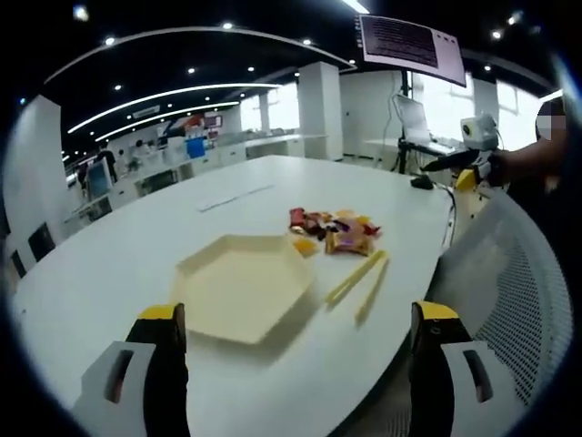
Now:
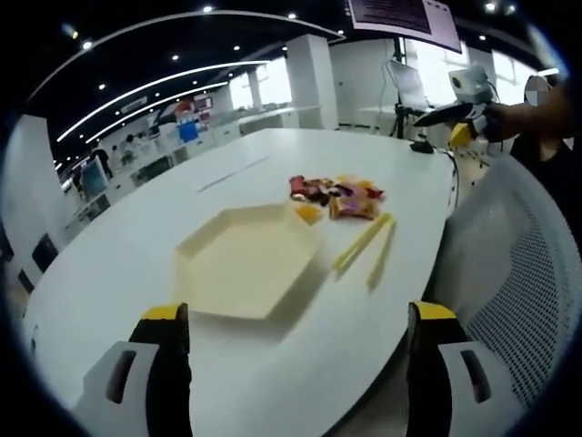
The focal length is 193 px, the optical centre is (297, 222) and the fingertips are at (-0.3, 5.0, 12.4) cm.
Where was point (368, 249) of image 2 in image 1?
[359, 284]
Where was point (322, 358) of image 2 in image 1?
[309, 384]
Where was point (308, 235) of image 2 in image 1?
[303, 268]
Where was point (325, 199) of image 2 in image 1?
[322, 234]
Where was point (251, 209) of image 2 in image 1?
[251, 238]
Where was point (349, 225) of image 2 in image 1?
[344, 260]
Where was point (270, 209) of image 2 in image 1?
[269, 240]
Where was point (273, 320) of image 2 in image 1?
[265, 345]
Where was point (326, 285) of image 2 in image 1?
[318, 317]
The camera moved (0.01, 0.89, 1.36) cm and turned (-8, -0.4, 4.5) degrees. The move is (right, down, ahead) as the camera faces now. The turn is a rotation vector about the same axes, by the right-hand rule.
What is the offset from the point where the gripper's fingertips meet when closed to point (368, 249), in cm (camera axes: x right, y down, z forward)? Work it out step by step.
In image 1: (359, 284)
Lens distortion: small
Without the rotation = (359, 284) rotated by (8, 0.4, -4.5) degrees = (362, 251)
Shift in x = 362 - 368 = -6 px, too small to triangulate
Depth by eye ≈ 25.3 cm
Right of the camera ≈ 9.8 cm
Down from the camera ≈ 3.7 cm
Offset = (right, down, depth) - fingertips = (9.8, 3.7, 25.3) - (-0.3, 5.0, 12.4) = (10.1, -1.3, 12.9) cm
Would closing now pinch that exact spot? no
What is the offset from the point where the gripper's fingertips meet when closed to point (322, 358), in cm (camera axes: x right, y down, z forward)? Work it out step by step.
In image 1: (309, 384)
Lens distortion: too large to triangulate
Depth by eye ≈ 14.8 cm
Right of the camera ≈ 2.3 cm
Down from the camera ≈ 12.8 cm
Offset = (right, down, depth) - fingertips = (2.3, 12.8, 14.8) - (-0.3, 5.0, 12.4) = (2.6, 7.8, 2.4) cm
Would closing now pinch that exact spot? no
